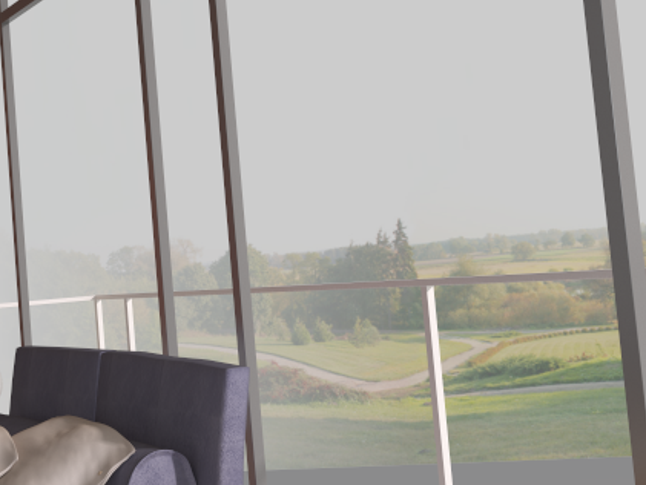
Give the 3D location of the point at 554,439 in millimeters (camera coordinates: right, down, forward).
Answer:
(3732, 3194, 23077)

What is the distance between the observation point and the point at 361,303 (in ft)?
77.4

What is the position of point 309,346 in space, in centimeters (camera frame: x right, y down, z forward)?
(-25, 178, 2373)

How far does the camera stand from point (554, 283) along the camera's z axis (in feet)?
75.7

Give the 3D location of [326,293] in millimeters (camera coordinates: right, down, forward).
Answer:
(38, 877, 23687)

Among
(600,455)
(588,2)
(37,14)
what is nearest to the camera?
(588,2)

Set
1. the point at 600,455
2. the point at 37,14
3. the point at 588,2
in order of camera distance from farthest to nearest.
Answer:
1. the point at 37,14
2. the point at 600,455
3. the point at 588,2

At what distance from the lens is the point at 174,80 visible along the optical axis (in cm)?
2412

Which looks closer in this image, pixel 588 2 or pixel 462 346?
pixel 588 2

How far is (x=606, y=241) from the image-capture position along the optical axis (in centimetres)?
2294

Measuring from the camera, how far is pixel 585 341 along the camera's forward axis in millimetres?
22983

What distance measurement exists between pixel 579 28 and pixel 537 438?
6774 millimetres

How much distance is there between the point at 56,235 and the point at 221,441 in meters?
21.8

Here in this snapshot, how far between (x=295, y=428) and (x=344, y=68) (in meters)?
6.27

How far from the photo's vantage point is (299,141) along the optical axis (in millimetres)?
23760

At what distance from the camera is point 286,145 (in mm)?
23790

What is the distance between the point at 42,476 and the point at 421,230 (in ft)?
66.4

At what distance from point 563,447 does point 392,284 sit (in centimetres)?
1891

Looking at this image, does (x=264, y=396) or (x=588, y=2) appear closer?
(x=588, y=2)

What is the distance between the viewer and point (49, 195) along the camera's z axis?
24516mm

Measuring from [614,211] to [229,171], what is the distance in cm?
171

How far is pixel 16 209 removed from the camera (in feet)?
19.9

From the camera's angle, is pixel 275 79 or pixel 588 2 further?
pixel 275 79
